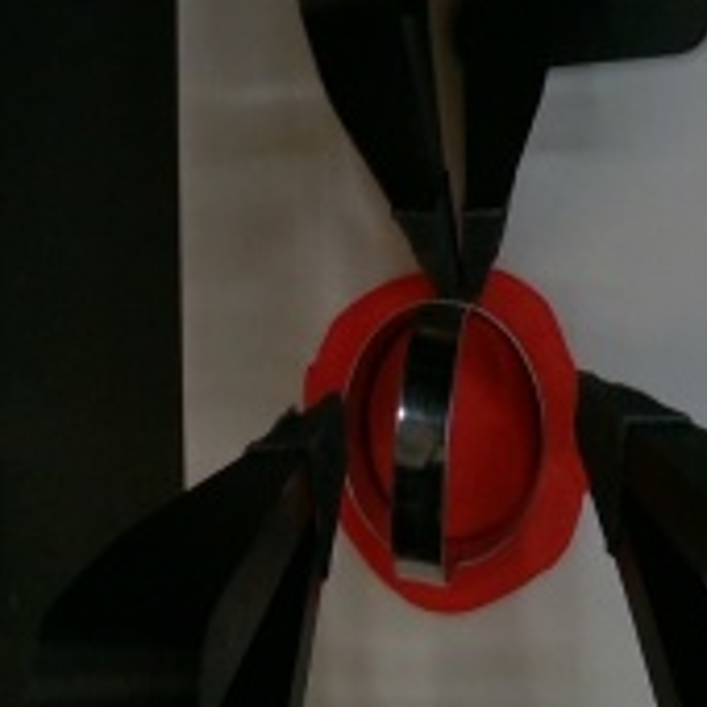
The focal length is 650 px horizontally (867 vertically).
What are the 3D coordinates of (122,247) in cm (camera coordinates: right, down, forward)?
(-8.5, -3.0, 25.2)

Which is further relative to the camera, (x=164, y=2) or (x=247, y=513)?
(x=164, y=2)

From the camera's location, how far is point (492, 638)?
0.22m

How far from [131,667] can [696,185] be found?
0.656 ft

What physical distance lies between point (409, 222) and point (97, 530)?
150 millimetres

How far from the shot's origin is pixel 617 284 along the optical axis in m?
0.21

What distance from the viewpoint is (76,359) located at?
0.839 feet

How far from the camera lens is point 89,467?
254 millimetres

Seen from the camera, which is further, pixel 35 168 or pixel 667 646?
pixel 35 168

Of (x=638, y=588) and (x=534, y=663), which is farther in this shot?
(x=534, y=663)

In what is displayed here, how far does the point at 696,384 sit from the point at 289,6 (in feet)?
0.56

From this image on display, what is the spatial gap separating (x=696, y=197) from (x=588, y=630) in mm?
113

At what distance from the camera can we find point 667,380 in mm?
203

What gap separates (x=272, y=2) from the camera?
0.779 ft

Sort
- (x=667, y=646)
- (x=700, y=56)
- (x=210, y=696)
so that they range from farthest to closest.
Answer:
(x=700, y=56)
(x=667, y=646)
(x=210, y=696)

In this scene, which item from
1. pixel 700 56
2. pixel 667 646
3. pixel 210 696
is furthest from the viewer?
pixel 700 56

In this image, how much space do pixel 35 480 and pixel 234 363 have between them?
3.43 inches

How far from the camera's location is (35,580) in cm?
25.9

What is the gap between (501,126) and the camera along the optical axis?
17.4 centimetres

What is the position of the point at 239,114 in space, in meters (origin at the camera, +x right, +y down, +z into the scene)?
(-0.041, -0.065, 0.239)

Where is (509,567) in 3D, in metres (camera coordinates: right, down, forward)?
(0.049, 0.051, 0.202)

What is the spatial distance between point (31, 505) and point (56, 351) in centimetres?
4.5

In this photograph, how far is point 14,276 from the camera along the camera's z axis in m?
0.26
